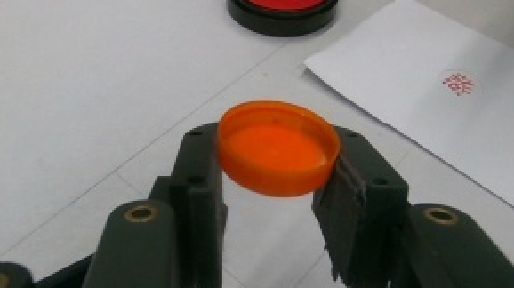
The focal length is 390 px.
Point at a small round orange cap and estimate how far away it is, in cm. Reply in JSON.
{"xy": [278, 148], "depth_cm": 8.1}
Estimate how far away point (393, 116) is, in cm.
19.0
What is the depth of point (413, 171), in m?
0.173
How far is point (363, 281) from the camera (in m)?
0.082
